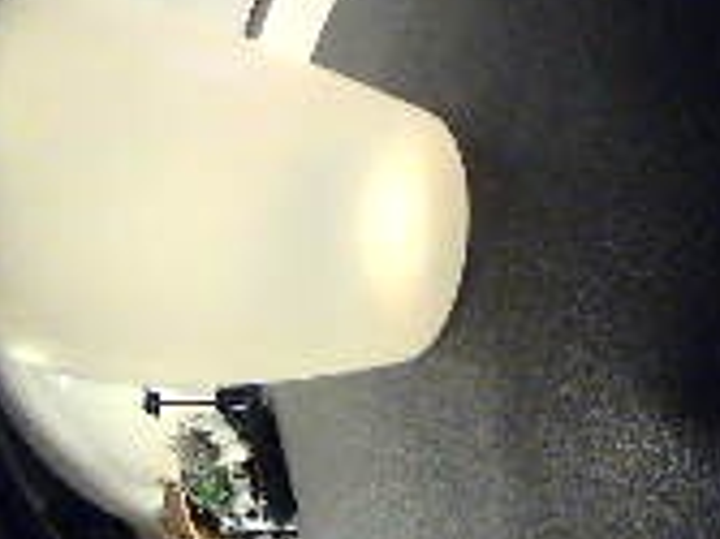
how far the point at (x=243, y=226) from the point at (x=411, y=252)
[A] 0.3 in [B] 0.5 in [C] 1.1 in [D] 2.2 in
C

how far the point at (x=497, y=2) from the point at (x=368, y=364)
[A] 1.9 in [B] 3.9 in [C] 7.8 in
B

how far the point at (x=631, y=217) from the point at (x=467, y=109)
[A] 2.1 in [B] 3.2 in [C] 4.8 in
A

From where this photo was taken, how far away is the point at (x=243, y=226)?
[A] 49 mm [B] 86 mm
A

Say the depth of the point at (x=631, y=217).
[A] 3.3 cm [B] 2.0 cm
A

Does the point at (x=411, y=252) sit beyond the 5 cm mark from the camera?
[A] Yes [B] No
A

